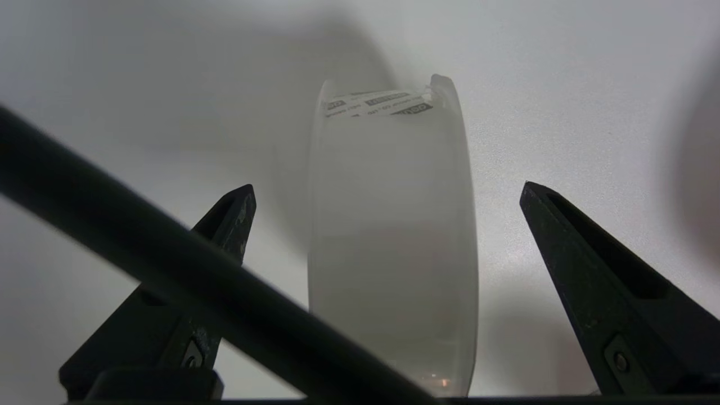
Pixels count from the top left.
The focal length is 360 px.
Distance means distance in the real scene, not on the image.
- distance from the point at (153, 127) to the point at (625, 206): 9.1in
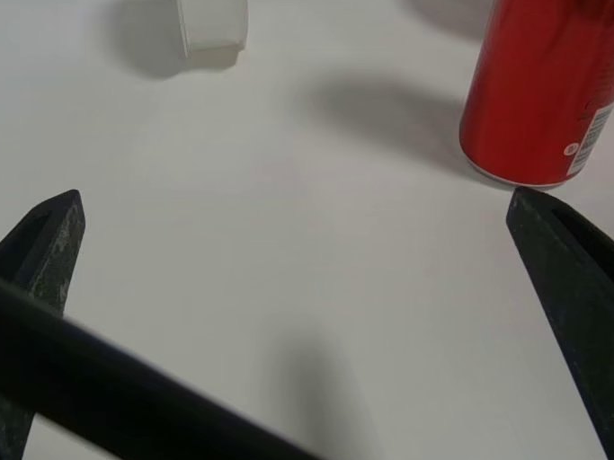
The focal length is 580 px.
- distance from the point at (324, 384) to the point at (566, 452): 2.9in
